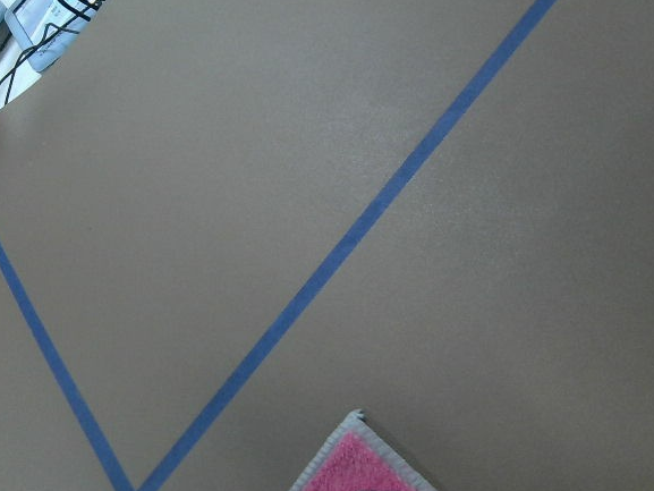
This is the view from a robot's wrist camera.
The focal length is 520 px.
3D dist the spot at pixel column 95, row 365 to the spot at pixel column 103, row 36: 0.32 m
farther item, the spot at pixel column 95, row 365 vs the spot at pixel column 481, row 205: The spot at pixel column 95, row 365
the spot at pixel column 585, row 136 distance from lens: 0.24 m
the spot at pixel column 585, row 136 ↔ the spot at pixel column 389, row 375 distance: 0.14 m
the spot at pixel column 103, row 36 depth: 0.49 m
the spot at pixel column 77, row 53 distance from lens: 0.50 m
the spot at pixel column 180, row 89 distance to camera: 0.40 m
